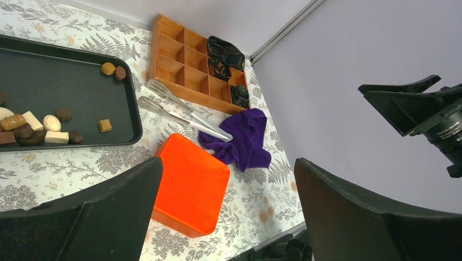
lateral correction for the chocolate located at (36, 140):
left
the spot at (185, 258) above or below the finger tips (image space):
below
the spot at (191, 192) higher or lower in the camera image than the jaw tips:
lower
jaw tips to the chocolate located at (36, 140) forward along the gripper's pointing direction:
17.2 centimetres
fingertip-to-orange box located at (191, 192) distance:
39.4 centimetres
